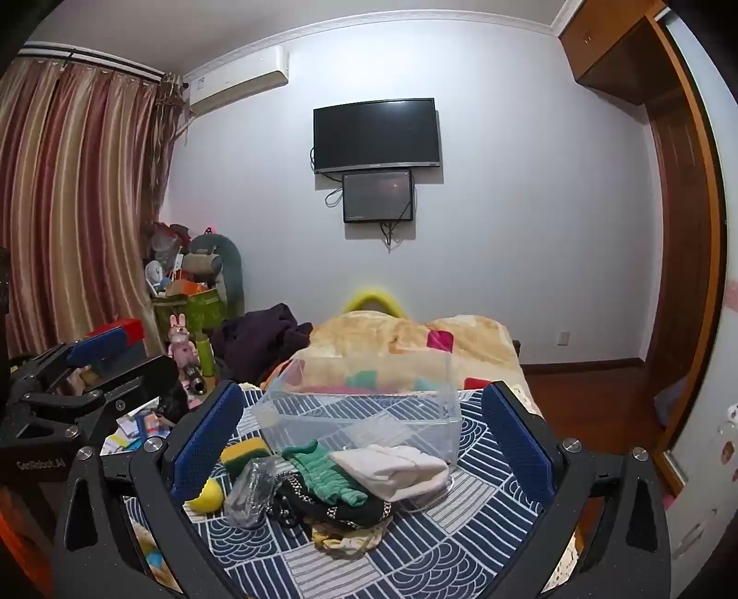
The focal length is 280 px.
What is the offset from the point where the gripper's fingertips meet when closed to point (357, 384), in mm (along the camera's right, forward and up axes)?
(-7, 323, -90)

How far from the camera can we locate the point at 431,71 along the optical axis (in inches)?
49.37

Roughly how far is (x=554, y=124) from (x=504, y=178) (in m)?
0.566

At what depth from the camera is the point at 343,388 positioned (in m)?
0.460

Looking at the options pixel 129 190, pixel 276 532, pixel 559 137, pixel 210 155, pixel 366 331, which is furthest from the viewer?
pixel 210 155

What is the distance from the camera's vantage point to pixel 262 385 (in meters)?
0.793

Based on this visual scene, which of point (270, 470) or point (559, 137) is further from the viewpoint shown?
point (559, 137)

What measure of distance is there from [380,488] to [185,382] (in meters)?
0.987

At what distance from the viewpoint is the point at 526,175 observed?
4.333 feet

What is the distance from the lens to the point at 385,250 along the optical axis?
161.1 cm

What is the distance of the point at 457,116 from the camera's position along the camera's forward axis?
4.311 ft

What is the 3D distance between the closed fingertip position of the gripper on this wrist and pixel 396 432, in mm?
189

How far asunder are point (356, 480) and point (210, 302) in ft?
5.425

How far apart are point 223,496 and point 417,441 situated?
0.801 ft

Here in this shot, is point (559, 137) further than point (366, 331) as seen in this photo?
Yes

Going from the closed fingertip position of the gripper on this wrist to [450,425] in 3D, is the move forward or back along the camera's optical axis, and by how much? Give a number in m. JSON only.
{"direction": "forward", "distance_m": 0.138}

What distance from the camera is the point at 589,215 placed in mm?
1275

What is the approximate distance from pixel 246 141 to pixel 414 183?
1.161 meters

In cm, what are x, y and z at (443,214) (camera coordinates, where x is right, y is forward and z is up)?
(46.0, 149.1, 51.5)

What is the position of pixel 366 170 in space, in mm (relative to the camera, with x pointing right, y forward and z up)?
(32, 1459, 752)

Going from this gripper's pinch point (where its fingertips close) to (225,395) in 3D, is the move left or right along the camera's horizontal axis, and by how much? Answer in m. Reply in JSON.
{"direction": "left", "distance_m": 0.055}

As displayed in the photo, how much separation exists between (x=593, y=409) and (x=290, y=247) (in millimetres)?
2088

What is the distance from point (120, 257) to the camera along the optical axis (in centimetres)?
131.9

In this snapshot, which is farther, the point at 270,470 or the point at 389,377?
the point at 389,377

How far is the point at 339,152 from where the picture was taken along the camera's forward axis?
1.445 meters

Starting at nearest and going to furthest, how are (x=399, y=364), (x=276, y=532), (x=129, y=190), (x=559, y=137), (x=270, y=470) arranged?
(x=276, y=532), (x=270, y=470), (x=399, y=364), (x=559, y=137), (x=129, y=190)

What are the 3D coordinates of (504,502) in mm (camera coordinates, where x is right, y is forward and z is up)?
(146, 211, -199)
